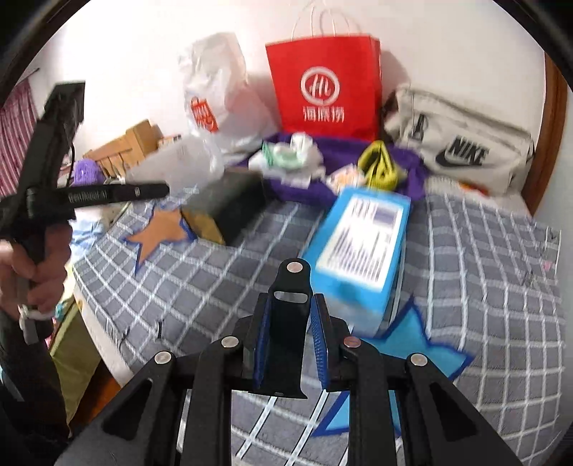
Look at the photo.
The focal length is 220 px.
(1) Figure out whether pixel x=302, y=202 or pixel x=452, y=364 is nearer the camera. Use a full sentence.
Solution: For pixel x=452, y=364 versus pixel x=302, y=202, closer to the camera is pixel x=452, y=364.
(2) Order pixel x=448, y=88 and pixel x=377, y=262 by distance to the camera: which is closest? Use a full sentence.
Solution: In this photo, of pixel x=448, y=88 and pixel x=377, y=262, the one closer to the camera is pixel x=377, y=262.
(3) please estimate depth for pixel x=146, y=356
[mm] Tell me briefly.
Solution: The picture puts pixel x=146, y=356 at a depth of 201 millimeters.
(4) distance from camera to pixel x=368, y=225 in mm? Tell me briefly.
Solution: The range from the camera to pixel x=368, y=225 is 221 millimeters.
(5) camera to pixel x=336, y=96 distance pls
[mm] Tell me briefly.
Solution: From the lens, pixel x=336, y=96 is about 374 millimeters away.
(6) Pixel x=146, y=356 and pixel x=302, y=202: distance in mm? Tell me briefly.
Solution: The 3D distance between pixel x=146, y=356 and pixel x=302, y=202 comes to 314 millimeters.
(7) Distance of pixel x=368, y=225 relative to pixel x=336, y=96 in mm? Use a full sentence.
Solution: Taking depth into account, pixel x=336, y=96 and pixel x=368, y=225 are 324 millimeters apart.
